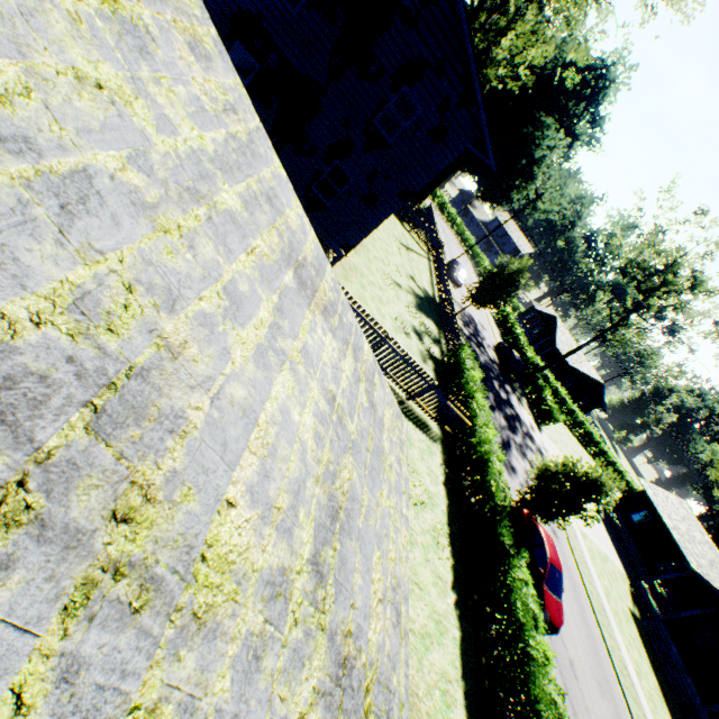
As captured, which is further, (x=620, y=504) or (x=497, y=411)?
(x=620, y=504)

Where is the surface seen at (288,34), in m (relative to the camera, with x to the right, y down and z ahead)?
(-2.46, -11.22, 12.40)

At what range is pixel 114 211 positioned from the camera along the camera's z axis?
1.56m

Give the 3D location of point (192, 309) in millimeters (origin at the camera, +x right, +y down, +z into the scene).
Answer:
(-858, -257, 1850)

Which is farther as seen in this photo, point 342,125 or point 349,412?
point 342,125

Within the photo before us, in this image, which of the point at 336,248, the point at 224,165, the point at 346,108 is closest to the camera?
the point at 224,165

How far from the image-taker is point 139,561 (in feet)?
4.17

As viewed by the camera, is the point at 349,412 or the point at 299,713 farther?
the point at 349,412

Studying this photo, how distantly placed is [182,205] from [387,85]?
14.3 meters

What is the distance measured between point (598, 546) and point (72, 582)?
121 feet

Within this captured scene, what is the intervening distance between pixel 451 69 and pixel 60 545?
16.1 m

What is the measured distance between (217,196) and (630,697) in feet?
89.9

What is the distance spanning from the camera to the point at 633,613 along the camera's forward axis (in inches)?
1025

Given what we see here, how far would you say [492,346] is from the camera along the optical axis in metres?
39.2

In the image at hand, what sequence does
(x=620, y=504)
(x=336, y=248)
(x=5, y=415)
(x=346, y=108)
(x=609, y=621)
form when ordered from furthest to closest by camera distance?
(x=620, y=504) > (x=609, y=621) > (x=336, y=248) > (x=346, y=108) > (x=5, y=415)

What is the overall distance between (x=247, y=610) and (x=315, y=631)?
64cm

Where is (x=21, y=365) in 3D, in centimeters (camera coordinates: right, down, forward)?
(-104, 2, 110)

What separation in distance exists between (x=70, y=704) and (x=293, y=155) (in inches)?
651

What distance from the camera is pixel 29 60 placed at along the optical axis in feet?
4.57

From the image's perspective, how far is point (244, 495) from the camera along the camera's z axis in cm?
183

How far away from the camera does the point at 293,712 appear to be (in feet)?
5.75

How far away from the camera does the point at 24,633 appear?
0.95 meters

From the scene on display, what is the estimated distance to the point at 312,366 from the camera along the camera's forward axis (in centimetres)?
296
